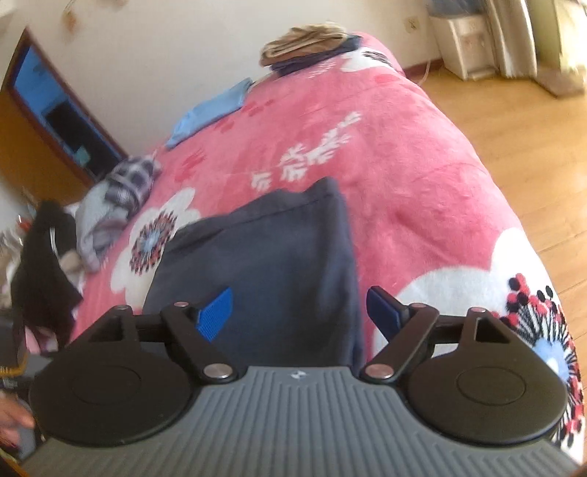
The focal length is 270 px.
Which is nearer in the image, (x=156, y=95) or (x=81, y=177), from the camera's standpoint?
(x=156, y=95)

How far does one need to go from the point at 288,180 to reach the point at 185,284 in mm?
173

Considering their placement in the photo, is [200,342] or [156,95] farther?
[156,95]

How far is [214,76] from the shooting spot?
136.0 cm

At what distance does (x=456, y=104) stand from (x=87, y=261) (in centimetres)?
145.5

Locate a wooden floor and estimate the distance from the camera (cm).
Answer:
(513,147), 73.9 cm

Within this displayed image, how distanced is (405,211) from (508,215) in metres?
0.096

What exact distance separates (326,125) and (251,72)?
4.107ft

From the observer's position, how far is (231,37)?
1.179m

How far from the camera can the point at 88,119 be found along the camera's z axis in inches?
59.73

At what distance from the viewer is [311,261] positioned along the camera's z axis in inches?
8.21

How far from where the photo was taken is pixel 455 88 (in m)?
1.079

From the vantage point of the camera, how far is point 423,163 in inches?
9.64

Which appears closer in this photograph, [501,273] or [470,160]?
[501,273]

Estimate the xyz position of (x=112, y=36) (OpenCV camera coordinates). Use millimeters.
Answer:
(-1151, -1218, 1078)

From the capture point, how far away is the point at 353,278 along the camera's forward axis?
0.192 m

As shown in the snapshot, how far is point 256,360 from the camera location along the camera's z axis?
0.605ft

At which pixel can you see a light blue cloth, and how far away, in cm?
[209, 114], 74.2 cm

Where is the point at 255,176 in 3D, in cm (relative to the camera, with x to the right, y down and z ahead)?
(-6.2, -8.1, 39.0)
